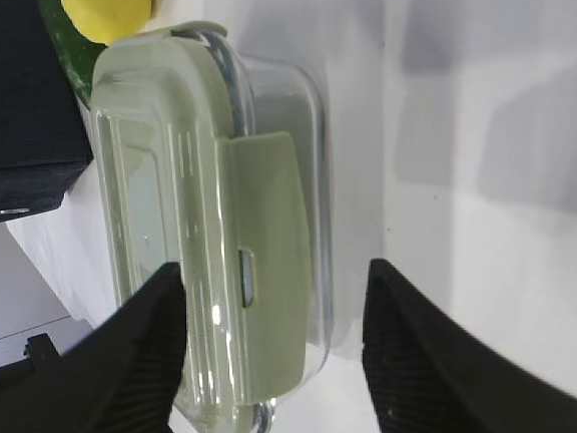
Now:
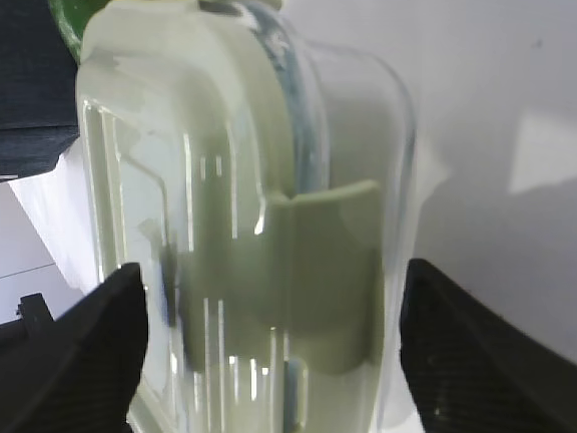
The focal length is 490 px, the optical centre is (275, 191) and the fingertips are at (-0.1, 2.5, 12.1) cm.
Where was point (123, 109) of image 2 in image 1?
[125, 109]
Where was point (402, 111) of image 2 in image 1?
[313, 99]
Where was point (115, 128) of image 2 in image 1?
[119, 127]
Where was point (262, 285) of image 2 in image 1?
[218, 196]
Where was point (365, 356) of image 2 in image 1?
[297, 250]
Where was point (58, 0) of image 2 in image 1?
[66, 53]
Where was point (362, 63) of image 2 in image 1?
[281, 67]
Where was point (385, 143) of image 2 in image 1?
[302, 121]
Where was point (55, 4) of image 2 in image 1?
[64, 56]
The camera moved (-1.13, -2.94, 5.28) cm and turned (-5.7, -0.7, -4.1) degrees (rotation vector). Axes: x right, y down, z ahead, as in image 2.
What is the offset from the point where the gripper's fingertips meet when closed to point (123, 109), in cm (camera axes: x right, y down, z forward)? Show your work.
Match in image 1: (125, 109)
Lens distortion: small
Corrected for the turn = (125, 109) rotated by (5.7, 0.7, 4.1) degrees = (136, 48)
Parallax in y = 48 - 109 = -61 px
Pixels from centre = 48 - 191 = -143 px
Depth = (focal length × move down - pixels from centre × move ahead) / parallax = (490 × (-2.94) - (-143) × 5.28) / (-61) = (-1440.6 - (-755.04)) / (-61) = -685.56 / (-61) = 11.2 cm
Right of the camera = (x - centre x) × depth / focal length = (123 - 275) × 11.2 / 490 = -3.5 cm
Down from the camera = (y - centre y) × depth / focal length = (109 - 191) × 11.2 / 490 = -1.9 cm
Offset = (right, down, depth) - fingertips = (-3.5, -1.9, 11.2) - (-0.1, 2.5, 12.1) = (-3.4, -4.4, -0.9) cm
Is that point where the fingertips would close? no
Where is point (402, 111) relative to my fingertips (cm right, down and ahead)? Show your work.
Match in image 1: (313, 99)
Lens distortion: small
Corrected for the turn = (313, 99) rotated by (5.7, 0.7, 4.1) degrees = (328, 51)
Parallax in x = 328 - 402 = -74 px
Pixels from centre = 328 - 275 = 53 px
Depth = (focal length × move right - pixels from centre × move ahead) / parallax = (490 × (-1.13) - 53 × 5.28) / (-74) = (-553.7 - 279.84) / (-74) = -833.54 / (-74) = 11.3 cm
Right of the camera = (x - centre x) × depth / focal length = (402 - 275) × 11.3 / 490 = 2.9 cm
Down from the camera = (y - centre y) × depth / focal length = (111 - 191) × 11.3 / 490 = -1.8 cm
Offset = (right, down, depth) - fingertips = (2.9, -1.8, 11.3) - (-0.1, 2.5, 12.1) = (3.0, -4.3, -0.8) cm
Is that point where the fingertips would close? no
